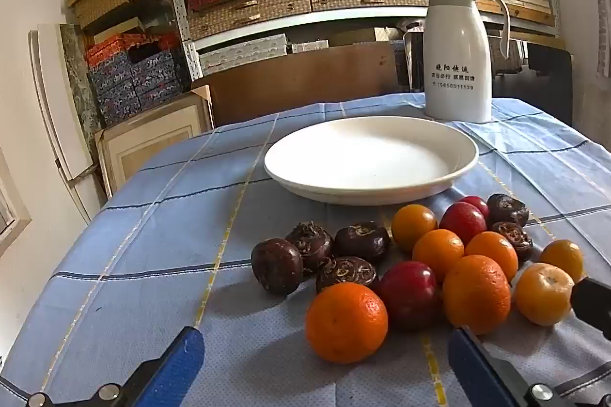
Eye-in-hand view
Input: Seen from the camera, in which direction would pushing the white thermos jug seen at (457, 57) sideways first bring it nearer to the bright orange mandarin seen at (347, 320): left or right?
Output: left
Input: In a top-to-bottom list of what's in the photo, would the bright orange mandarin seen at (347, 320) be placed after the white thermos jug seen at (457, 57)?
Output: yes
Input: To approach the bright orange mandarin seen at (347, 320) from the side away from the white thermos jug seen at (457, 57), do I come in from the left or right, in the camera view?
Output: left
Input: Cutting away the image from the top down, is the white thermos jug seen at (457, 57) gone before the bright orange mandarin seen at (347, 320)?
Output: yes
